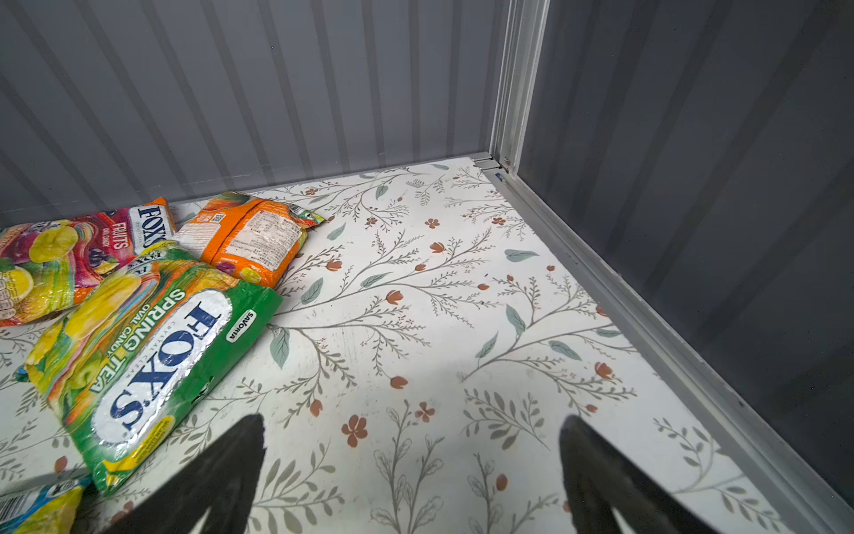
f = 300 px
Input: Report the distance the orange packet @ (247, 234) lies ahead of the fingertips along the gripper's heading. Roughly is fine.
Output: 205 mm
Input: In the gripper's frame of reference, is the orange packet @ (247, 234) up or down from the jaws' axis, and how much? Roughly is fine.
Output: down 21 mm
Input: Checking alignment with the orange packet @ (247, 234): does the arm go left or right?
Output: left
